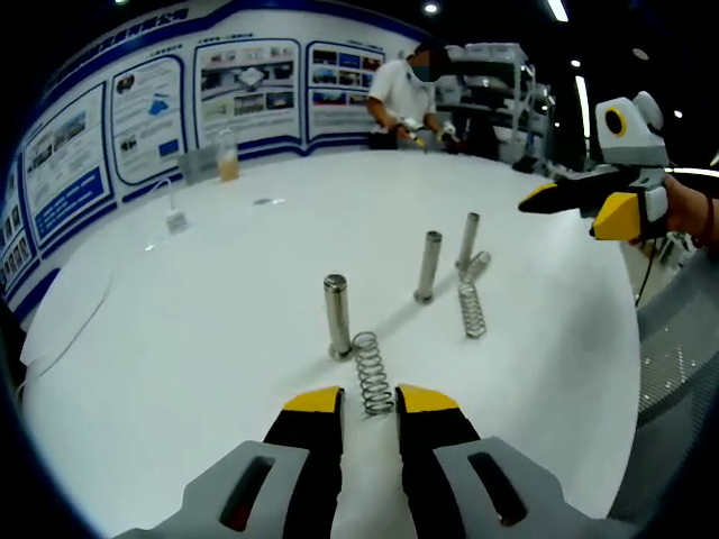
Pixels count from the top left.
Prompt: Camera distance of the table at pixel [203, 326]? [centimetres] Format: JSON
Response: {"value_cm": 15.9}

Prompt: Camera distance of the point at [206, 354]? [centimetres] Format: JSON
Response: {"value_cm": 13.8}

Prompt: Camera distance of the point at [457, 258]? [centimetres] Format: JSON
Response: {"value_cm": 24.5}

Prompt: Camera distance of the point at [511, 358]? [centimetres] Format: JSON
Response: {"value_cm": 13.7}

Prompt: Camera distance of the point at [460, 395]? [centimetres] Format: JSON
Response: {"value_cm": 11.9}

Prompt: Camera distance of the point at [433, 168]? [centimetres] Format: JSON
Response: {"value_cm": 72.2}

